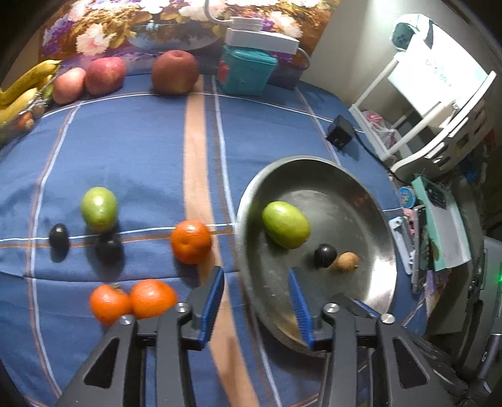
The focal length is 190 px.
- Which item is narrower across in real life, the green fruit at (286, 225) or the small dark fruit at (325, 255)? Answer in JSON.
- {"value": "small dark fruit"}
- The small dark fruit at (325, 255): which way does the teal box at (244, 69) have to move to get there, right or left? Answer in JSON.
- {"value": "right"}
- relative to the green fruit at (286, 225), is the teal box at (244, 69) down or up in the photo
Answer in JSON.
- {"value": "up"}
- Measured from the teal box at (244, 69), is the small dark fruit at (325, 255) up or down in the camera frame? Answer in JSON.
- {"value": "down"}
